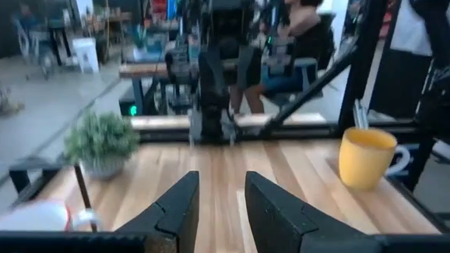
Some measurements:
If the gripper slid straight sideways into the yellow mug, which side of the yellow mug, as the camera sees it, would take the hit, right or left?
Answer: Left.
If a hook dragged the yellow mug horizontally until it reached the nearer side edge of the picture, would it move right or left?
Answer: Right.
